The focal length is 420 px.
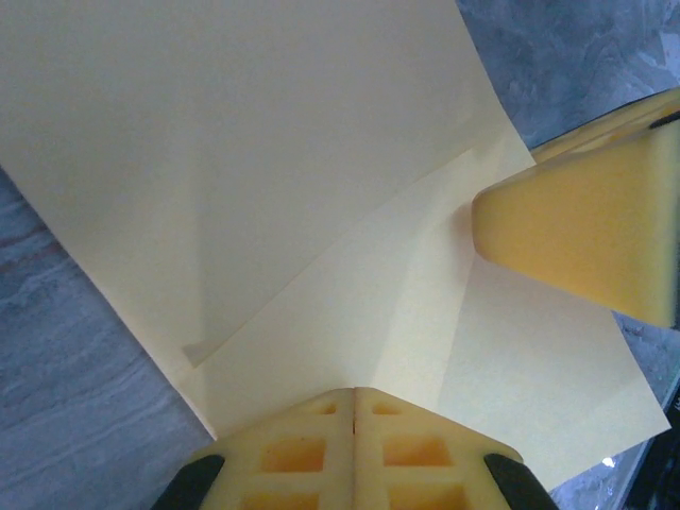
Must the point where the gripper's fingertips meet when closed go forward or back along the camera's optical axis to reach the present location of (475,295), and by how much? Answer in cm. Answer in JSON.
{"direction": "forward", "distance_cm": 2.2}

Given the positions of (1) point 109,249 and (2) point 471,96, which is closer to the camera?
(1) point 109,249

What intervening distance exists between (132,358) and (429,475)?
0.049 m

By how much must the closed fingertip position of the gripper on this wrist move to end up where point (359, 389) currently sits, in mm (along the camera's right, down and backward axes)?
(2, -7, 5)

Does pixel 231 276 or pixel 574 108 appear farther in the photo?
pixel 574 108

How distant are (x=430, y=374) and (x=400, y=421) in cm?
3.7

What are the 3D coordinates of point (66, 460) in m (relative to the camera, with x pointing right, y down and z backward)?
(-0.042, 0.031, -0.061)

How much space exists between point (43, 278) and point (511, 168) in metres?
0.116

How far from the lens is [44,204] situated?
0.186ft

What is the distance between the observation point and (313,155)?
0.082 meters

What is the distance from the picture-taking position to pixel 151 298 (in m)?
0.067

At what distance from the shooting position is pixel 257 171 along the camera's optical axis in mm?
75

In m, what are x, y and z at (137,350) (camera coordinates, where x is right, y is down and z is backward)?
(-0.033, 0.015, -0.066)

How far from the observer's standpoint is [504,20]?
11.7 centimetres

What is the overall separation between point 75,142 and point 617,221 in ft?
0.287

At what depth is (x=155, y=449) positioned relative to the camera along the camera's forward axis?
0.069 meters

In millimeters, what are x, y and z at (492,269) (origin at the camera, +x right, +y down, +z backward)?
(42, 4, -118)

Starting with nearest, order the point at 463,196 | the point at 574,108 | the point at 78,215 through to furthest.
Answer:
the point at 78,215 < the point at 463,196 < the point at 574,108

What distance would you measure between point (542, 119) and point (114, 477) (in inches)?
5.79

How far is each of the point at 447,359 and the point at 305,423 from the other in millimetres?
52

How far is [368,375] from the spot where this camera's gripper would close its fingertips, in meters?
0.009

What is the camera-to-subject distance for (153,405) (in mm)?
68

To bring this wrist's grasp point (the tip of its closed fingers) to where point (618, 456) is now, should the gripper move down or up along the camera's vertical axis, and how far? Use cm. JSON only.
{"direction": "down", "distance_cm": 7.3}

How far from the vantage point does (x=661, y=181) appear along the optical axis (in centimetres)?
6.6

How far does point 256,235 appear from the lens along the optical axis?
0.076 m

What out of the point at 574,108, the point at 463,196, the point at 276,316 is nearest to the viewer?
the point at 276,316

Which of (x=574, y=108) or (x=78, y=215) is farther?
(x=574, y=108)
